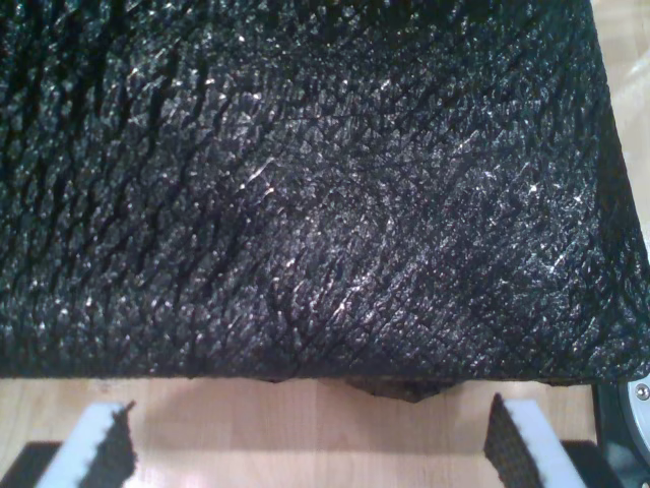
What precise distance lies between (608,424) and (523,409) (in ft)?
0.827

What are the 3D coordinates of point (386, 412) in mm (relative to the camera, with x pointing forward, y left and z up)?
(320, -31, -84)

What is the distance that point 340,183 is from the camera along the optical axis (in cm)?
25.4

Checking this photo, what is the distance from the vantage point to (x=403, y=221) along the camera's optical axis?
253 millimetres

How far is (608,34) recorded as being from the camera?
41.4cm

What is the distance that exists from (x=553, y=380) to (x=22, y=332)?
203 mm

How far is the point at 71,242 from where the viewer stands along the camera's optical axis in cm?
23.2

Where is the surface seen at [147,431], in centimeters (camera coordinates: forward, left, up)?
(30.0, 8.6, -8.8)

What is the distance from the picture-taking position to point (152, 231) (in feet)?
0.777

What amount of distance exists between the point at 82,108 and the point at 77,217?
0.048 meters

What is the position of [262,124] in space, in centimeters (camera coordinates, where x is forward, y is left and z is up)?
(25.9, 2.7, 5.2)

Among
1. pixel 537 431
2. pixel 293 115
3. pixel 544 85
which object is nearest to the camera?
pixel 537 431

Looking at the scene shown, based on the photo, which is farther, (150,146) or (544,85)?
(544,85)

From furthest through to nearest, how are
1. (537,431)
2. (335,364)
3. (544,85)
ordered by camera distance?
(544,85)
(335,364)
(537,431)

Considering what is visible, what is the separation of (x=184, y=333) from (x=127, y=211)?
0.172 ft

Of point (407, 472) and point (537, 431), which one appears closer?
point (537, 431)

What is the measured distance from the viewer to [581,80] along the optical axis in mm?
299

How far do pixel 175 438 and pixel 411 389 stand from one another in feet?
0.382

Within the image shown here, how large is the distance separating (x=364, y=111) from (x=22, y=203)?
0.142 meters

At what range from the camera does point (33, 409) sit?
0.966ft

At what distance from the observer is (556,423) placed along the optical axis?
13.14 inches

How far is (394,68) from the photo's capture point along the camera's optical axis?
28.0cm

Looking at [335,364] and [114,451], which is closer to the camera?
[114,451]
